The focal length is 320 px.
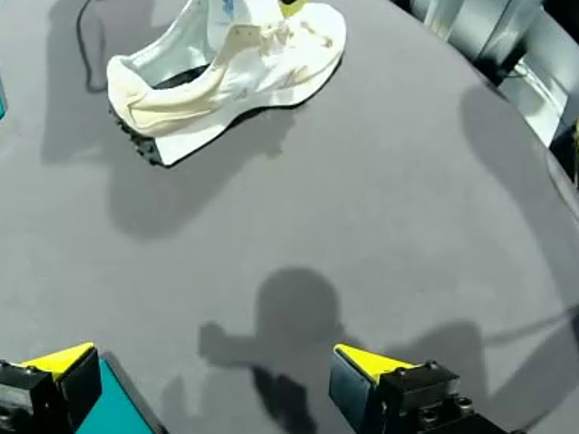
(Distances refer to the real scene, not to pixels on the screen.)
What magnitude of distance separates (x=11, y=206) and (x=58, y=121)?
130 mm

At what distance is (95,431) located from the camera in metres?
0.16

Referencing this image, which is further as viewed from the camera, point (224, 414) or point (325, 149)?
point (325, 149)

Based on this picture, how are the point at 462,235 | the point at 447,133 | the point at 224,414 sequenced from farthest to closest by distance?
the point at 447,133 > the point at 462,235 > the point at 224,414

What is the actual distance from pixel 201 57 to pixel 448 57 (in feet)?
1.17

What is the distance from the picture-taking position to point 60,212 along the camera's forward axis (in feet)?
0.96

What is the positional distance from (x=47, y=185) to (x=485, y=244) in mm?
507

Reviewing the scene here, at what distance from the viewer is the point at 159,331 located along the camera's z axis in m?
0.26

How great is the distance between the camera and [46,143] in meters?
0.32

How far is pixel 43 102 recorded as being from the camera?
0.34 m

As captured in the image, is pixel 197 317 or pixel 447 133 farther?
pixel 447 133

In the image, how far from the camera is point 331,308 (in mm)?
282

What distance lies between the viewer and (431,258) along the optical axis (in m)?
0.30

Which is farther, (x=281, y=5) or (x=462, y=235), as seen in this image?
(x=462, y=235)

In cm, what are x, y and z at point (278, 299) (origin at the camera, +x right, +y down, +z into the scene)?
(-0.9, 7.3, 28.2)

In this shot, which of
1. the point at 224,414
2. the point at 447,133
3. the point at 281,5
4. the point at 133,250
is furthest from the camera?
the point at 447,133

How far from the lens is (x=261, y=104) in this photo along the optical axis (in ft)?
1.09

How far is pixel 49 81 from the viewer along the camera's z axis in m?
0.35

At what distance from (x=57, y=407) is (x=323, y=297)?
0.808 feet

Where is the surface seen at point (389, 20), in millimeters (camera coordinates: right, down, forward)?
(167, -301, 416)

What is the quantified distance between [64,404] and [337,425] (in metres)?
0.26

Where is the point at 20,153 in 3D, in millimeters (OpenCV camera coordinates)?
(-352, -94, 314)

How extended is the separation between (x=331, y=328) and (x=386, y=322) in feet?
0.17
